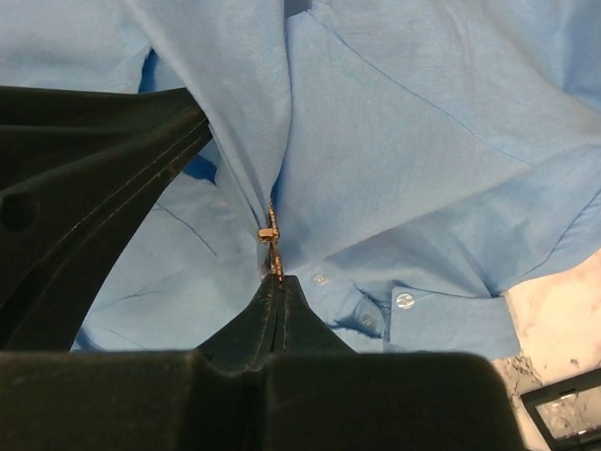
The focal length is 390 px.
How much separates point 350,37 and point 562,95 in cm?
11.5

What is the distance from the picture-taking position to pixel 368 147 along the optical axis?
182mm

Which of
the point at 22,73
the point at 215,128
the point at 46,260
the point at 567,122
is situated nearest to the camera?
the point at 46,260

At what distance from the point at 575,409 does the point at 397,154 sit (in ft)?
0.963

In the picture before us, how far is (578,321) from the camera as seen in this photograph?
0.945 ft

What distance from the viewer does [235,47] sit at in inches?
6.52

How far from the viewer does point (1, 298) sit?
0.082 meters

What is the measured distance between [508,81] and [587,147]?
69 millimetres

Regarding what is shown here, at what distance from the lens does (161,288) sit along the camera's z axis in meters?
0.301

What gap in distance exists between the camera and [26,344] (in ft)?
0.289

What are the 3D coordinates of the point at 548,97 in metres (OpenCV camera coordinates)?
(0.125, -0.065, 0.195)

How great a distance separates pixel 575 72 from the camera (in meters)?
0.204

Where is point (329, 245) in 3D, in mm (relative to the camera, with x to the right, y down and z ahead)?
(14, 10, 186)

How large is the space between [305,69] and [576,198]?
0.620ft

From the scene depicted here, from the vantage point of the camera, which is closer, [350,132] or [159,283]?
[350,132]

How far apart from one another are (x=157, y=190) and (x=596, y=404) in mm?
382

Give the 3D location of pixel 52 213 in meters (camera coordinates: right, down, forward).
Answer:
(-0.061, -0.003, 0.094)

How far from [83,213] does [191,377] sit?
0.269 ft

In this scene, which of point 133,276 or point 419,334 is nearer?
point 419,334

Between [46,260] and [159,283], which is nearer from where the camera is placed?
[46,260]

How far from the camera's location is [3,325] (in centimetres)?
8.4

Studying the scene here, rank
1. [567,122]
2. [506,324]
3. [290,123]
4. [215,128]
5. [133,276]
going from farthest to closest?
[133,276], [506,324], [567,122], [290,123], [215,128]

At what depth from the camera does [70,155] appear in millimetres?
113
